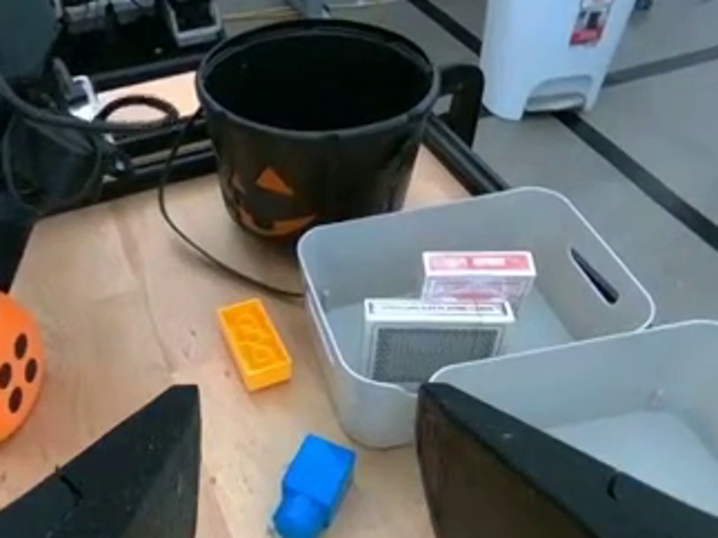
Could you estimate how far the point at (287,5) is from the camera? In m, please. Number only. 2.77
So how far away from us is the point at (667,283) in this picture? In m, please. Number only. 1.82
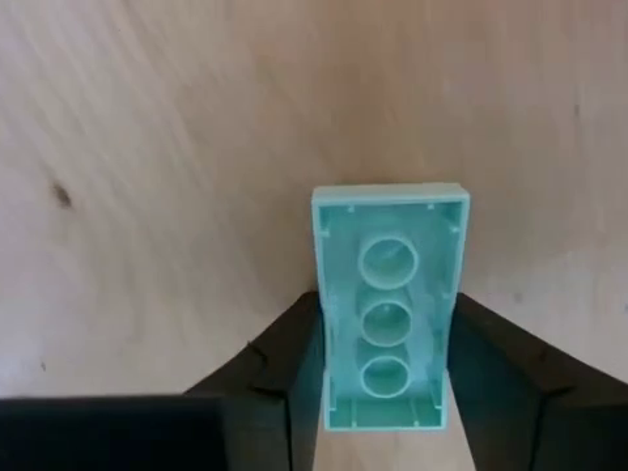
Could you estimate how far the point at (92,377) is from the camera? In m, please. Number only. 0.12
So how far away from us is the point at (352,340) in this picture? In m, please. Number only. 0.10
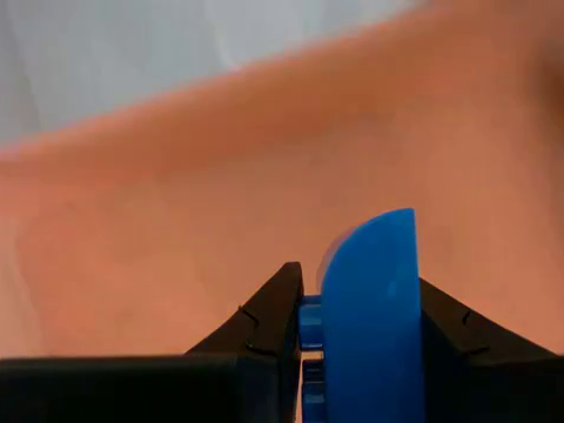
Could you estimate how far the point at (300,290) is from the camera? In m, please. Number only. 0.09
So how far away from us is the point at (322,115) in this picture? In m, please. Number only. 0.15
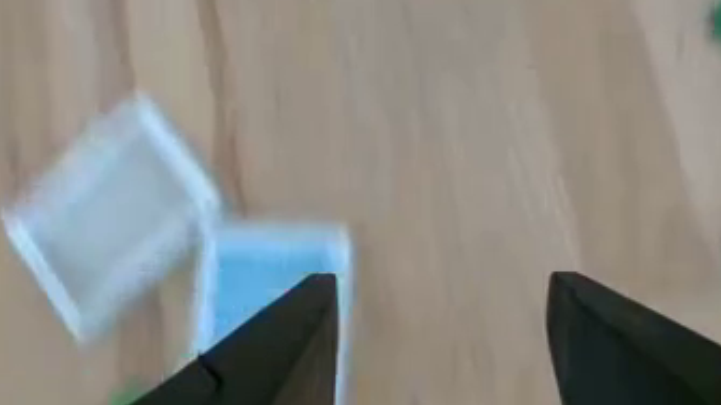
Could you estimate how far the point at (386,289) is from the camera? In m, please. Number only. 0.30
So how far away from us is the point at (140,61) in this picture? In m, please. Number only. 0.34
